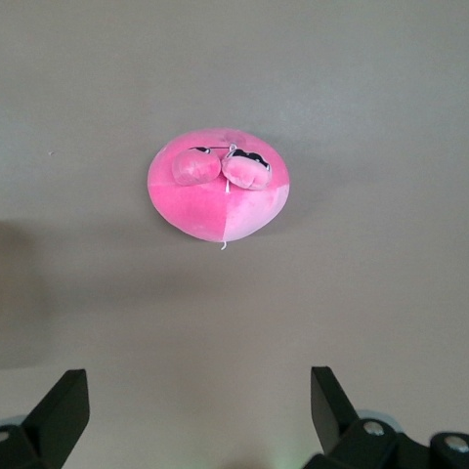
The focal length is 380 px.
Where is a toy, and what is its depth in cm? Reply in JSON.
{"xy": [221, 195], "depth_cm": 43.8}
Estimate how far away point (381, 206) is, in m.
0.579
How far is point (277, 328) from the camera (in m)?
0.623
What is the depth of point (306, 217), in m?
0.585
